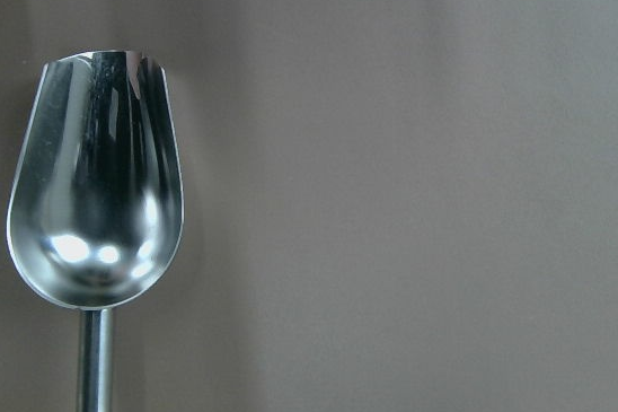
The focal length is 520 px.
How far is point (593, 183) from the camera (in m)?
0.334
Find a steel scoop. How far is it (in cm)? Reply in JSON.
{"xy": [95, 215], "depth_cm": 29.4}
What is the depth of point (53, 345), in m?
0.340
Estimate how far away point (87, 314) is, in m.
0.294
